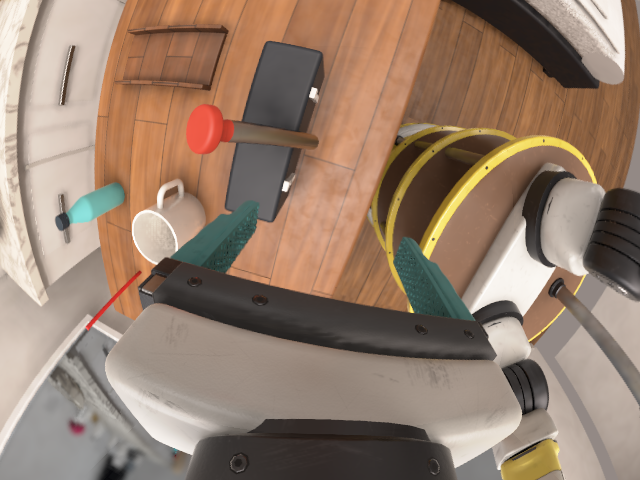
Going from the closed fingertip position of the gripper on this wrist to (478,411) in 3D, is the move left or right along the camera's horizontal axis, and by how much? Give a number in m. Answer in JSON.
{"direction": "right", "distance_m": 0.032}

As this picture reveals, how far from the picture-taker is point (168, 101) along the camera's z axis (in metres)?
0.347

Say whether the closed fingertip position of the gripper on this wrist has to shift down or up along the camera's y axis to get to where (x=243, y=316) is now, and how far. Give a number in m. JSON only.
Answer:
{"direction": "down", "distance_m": 0.025}

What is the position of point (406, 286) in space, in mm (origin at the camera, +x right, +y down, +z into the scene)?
(57, 31, 155)

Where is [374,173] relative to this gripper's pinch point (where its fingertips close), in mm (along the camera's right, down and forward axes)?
(85, -108, 217)

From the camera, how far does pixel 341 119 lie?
0.366m

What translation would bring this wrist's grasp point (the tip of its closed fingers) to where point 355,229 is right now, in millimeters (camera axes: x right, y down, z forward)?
(58, -14, 263)

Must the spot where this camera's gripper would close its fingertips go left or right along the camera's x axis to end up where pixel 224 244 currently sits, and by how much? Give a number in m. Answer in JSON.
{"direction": "left", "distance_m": 0.055}

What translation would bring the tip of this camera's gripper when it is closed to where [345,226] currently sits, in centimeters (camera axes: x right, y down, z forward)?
(3.9, -2.0, 26.1)

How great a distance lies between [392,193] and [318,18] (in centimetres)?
59.9

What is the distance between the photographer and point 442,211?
1.159ft

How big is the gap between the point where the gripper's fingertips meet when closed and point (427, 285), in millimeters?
84

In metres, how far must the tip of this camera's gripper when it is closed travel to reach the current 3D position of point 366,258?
1.258

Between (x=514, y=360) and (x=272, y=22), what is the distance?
2.302 feet

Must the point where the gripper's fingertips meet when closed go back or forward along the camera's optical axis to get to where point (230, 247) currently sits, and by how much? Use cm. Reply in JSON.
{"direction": "back", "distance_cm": 5.8}

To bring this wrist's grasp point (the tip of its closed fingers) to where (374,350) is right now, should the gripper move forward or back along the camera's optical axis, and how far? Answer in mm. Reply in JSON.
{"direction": "back", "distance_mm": 125}

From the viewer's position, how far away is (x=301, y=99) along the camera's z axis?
24.2cm

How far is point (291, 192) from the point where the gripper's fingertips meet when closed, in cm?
25.5

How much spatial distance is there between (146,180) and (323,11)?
460 millimetres

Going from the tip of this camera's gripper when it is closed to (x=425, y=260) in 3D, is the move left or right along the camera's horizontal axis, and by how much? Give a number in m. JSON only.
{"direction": "right", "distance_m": 0.060}
